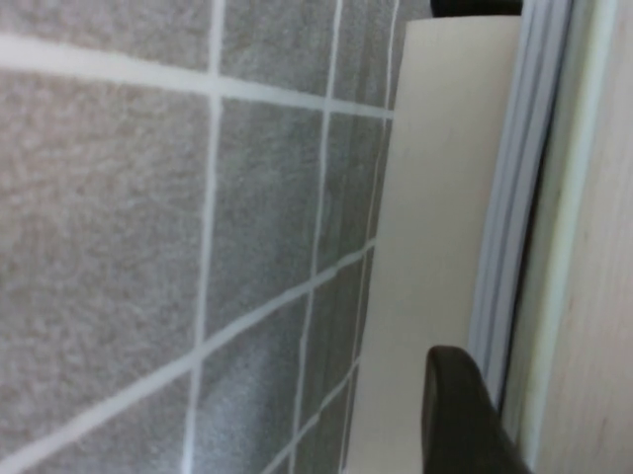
(1) Distance of the spot at pixel 423,215 relative to the spot at pixel 487,453?
1. 45.6 centimetres
2. 10.3 centimetres
3. 21.6 centimetres
4. 4.9 centimetres
Solution: 2
(2) The spot at pixel 56,457 from the spot at pixel 504,449, distance?
1. 9.0 centimetres
2. 5.4 centimetres
Solution: 2
(3) What's the distance between the spot at pixel 424,276 and the spot at pixel 483,396?
1. 8.3 centimetres
2. 4.8 centimetres
Solution: 1
(4) Quick one: depth of the spot at pixel 424,276?
1. 8.2 centimetres
2. 3.9 centimetres
3. 17.4 centimetres
Solution: 3
